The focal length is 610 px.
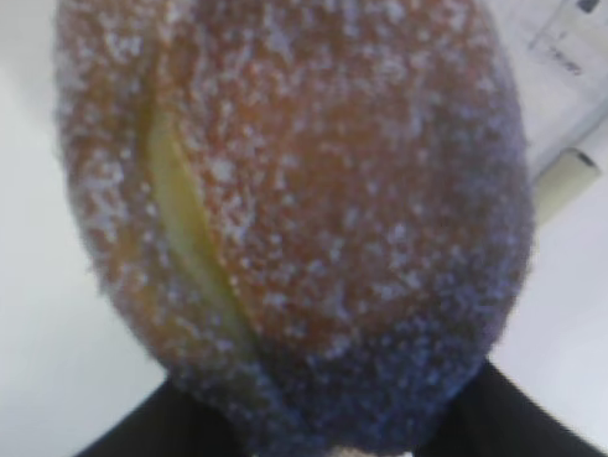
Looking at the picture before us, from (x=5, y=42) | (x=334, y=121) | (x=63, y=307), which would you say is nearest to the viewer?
(x=334, y=121)

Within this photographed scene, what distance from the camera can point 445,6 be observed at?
7.1cm

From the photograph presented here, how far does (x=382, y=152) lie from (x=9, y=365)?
16.3 cm

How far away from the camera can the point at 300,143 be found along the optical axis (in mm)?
68

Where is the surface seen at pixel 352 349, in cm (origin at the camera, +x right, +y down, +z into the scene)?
(0.6, 1.5, 7.4)

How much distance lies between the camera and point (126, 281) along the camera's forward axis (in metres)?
0.074

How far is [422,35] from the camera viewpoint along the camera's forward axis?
69 millimetres

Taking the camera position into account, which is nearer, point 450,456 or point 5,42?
point 450,456

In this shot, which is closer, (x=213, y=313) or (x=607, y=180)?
(x=213, y=313)

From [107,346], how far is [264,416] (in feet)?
0.414

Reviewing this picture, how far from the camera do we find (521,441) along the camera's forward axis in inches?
2.89

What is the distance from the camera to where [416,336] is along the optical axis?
7.5 centimetres

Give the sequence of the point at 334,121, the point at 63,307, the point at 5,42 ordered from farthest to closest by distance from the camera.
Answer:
the point at 63,307 → the point at 5,42 → the point at 334,121

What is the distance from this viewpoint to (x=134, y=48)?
0.071 metres

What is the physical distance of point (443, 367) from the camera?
3.12 inches

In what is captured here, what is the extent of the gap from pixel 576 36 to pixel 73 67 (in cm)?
15.0

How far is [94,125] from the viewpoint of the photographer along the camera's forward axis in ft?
0.235

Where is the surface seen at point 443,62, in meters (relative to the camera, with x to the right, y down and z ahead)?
(0.016, -0.019, 0.069)

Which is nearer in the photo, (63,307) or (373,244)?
(373,244)

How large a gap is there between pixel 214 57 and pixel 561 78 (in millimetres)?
140

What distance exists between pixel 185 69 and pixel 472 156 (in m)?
0.035

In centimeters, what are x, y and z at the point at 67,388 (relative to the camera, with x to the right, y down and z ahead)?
(-7.3, 4.9, 19.6)
